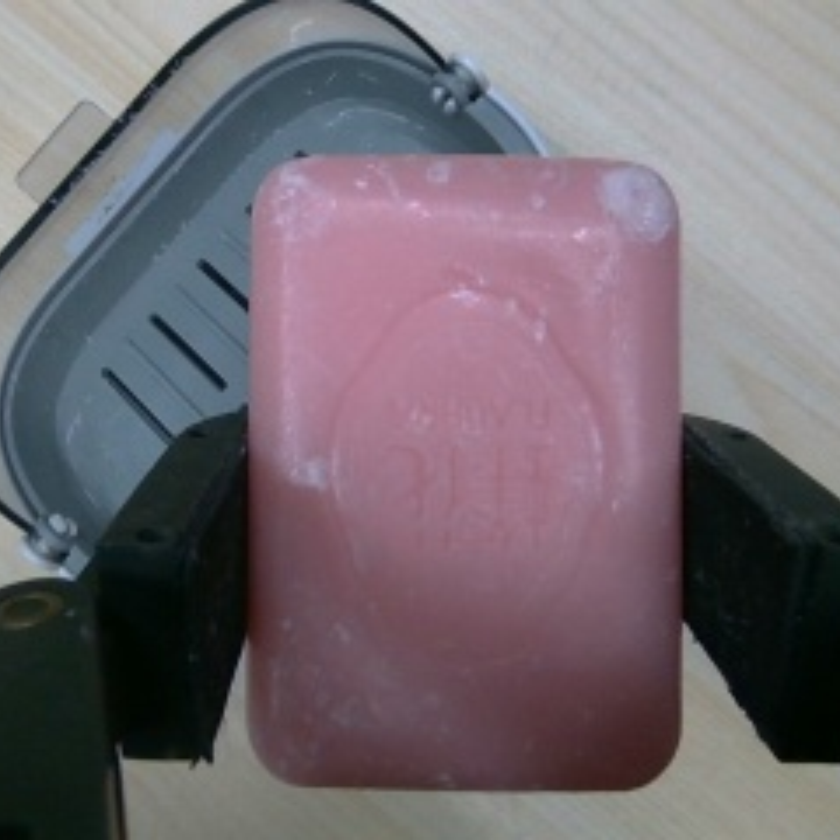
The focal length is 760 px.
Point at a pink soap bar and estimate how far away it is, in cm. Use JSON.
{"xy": [463, 278], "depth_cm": 8.1}
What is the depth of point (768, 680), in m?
0.07
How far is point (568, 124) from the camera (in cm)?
20.0
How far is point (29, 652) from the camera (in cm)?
6.2
